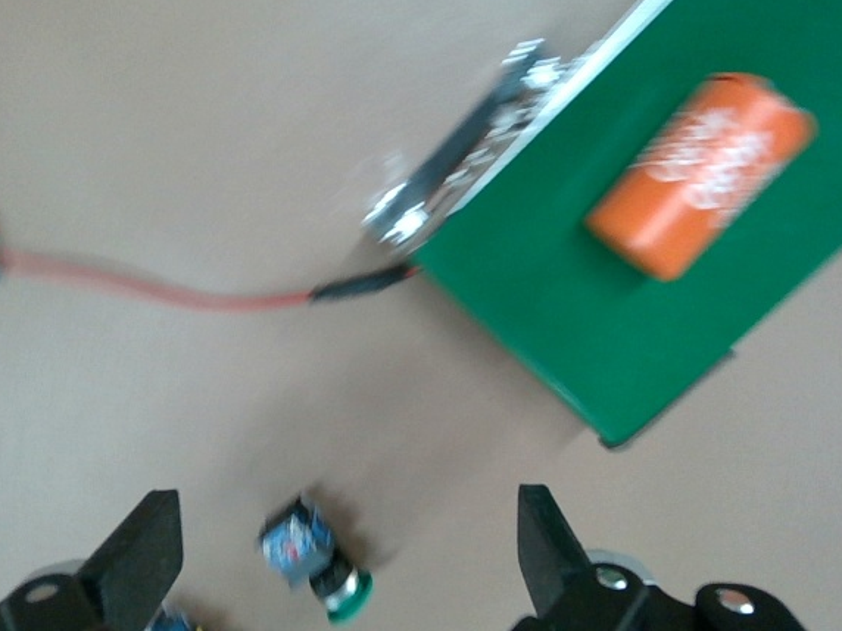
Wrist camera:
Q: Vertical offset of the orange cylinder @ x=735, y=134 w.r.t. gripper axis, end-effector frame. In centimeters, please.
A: 11.9 up
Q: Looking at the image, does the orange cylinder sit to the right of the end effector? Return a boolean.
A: True
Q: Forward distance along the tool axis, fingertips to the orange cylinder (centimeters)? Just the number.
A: 8.9
